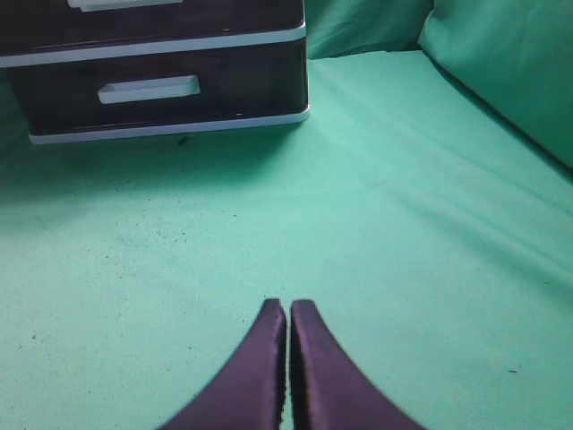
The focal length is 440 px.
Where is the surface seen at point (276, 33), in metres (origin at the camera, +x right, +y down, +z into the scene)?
(-0.013, -0.168, 0.448)

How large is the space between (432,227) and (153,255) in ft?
0.72

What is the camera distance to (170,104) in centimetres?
49.1

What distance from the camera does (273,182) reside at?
411mm

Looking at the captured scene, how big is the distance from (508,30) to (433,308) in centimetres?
32.1

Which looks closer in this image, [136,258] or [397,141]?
[136,258]

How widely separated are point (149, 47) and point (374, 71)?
30.4 cm

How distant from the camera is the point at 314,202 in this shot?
1.248 feet

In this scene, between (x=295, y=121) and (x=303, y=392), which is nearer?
(x=303, y=392)

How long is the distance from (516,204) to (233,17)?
12.40 inches

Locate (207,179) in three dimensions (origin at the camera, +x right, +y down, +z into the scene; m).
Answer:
(-0.079, -0.018, 0.424)

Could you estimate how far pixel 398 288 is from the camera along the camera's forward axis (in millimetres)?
297

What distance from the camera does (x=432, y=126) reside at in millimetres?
470

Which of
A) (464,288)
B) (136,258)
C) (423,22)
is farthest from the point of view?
(423,22)

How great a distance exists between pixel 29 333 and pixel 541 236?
14.34 inches

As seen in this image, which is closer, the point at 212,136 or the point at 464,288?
the point at 464,288

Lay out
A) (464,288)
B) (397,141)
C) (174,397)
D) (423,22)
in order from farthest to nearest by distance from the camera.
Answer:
(423,22) > (397,141) > (464,288) > (174,397)

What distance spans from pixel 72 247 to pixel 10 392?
0.416 feet

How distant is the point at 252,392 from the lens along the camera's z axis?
7.3 cm

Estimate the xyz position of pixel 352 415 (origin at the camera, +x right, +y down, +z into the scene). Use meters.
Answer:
(0.010, 0.033, 0.067)

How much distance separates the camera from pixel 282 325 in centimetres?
9.8

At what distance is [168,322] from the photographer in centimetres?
29.2

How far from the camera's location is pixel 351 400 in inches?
2.79
